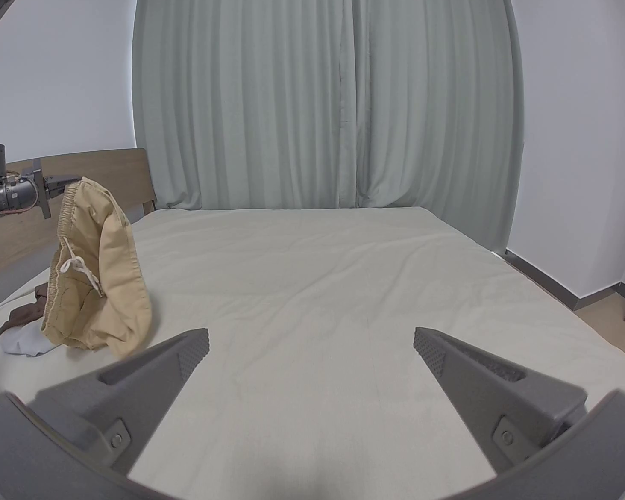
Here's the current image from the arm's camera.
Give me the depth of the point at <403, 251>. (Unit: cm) approx. 83.8 cm
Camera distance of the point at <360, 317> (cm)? approx. 51.0 cm
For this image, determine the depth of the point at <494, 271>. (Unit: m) approx. 0.650 m
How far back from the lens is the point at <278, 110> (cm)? approx. 120.4 cm
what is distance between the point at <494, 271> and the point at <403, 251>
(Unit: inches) approx. 13.8 in
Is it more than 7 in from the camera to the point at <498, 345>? yes
